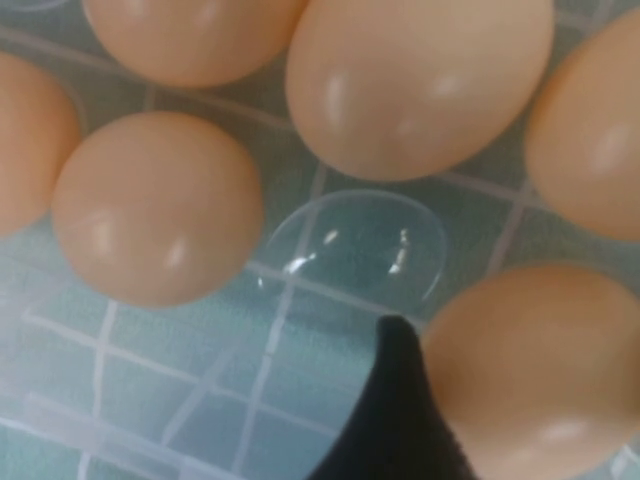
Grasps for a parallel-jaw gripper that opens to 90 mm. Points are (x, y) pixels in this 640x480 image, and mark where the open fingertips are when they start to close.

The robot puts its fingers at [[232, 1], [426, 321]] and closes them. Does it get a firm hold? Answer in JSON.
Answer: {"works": false, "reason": "slips"}

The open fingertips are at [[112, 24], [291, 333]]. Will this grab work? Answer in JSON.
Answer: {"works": true}

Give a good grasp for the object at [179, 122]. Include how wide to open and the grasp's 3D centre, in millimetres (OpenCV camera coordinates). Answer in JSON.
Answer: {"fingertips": [[125, 71], [252, 308]], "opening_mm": 65, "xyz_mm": [-30, -13, 150]}

